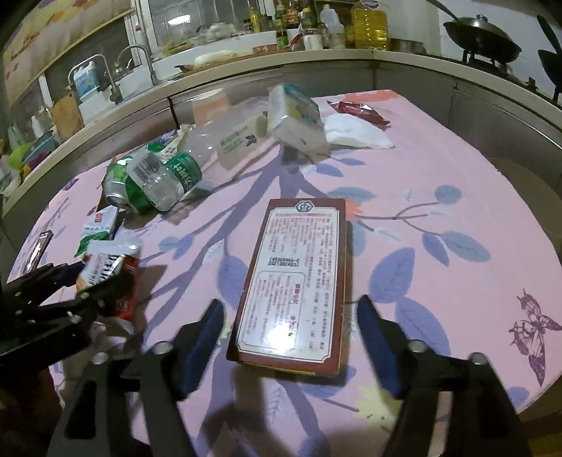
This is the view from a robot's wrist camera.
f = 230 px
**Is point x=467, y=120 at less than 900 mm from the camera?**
yes

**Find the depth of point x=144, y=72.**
It's about 835 mm away.

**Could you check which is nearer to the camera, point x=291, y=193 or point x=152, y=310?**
Point x=152, y=310.

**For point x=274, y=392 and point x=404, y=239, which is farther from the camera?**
Looks like point x=404, y=239.

